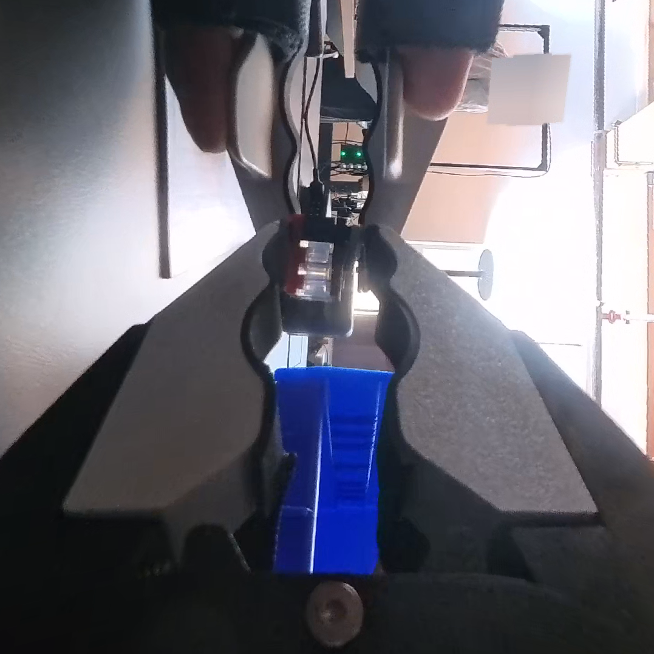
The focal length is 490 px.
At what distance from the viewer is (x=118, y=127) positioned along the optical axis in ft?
0.402

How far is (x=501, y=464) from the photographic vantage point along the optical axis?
2.86 inches

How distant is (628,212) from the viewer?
12.390 feet

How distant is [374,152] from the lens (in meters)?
0.148

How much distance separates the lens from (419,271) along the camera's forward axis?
0.367 feet

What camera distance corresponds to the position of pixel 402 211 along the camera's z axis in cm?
15.5

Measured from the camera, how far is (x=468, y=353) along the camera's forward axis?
0.297 ft

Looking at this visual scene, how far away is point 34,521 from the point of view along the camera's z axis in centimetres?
6.6
